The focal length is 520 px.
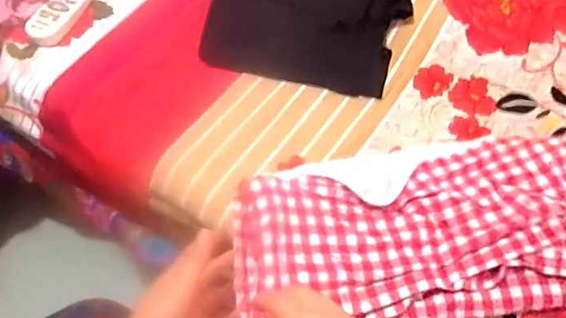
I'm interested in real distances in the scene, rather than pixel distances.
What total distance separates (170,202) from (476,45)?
422 mm

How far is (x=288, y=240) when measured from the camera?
1.627 ft

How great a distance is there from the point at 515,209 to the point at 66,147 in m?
0.499

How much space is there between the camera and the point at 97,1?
2.167 feet

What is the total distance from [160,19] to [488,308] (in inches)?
19.81

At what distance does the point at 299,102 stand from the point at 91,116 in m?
0.244

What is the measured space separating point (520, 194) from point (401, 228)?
4.86 inches

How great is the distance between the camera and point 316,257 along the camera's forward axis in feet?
1.616

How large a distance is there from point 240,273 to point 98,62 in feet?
1.017

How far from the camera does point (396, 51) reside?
660mm

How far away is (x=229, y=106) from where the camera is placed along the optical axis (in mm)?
619

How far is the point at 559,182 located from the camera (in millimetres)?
529

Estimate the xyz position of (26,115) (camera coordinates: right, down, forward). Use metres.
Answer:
(-0.310, -0.053, 0.630)

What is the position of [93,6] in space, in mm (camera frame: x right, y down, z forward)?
(-238, -190, 656)

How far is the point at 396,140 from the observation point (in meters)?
0.602

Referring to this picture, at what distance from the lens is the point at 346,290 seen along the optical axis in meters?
0.489

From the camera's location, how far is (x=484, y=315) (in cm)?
50.2

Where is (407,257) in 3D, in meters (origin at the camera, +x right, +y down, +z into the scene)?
(0.120, 0.095, 0.505)
